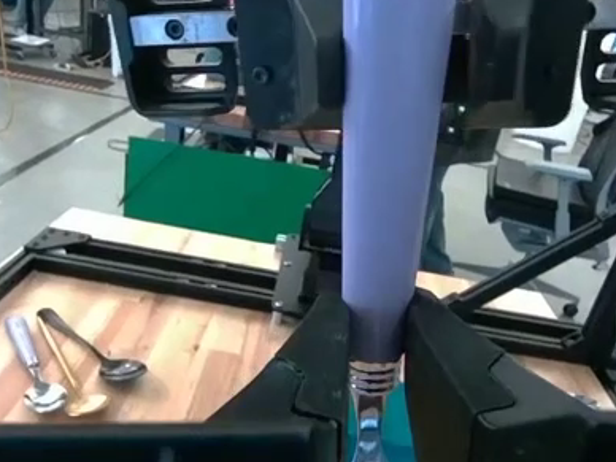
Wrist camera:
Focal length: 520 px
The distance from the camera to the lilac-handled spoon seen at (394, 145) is 3.4 inches.
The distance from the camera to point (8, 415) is 17.9 inches.
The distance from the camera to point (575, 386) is 24.4 inches.
